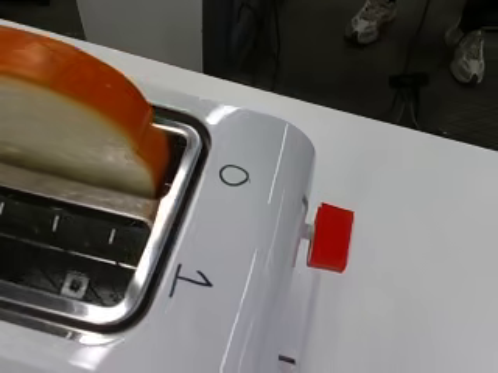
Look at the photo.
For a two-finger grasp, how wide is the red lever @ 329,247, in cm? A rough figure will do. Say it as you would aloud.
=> two centimetres
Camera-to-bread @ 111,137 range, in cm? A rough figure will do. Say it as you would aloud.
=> nineteen centimetres
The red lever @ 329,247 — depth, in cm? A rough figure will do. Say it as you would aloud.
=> twenty-four centimetres
